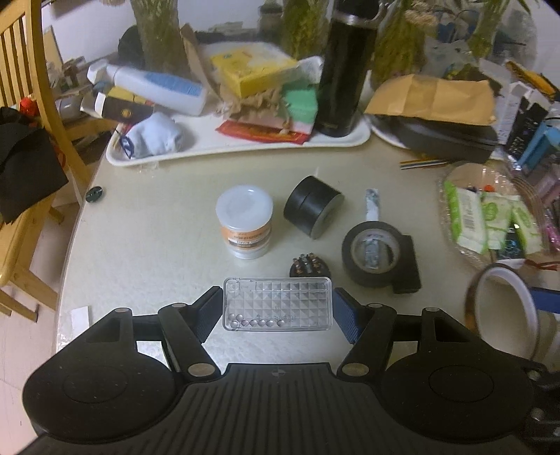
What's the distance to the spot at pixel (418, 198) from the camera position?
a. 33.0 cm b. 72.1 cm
a

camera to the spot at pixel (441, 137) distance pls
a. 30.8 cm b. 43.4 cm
a

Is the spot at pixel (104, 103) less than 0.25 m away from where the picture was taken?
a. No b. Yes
a

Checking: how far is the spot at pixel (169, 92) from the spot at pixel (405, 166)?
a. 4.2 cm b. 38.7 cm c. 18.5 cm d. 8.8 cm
b

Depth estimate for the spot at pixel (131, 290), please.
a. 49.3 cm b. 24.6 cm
b

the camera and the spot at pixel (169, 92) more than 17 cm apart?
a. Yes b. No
a

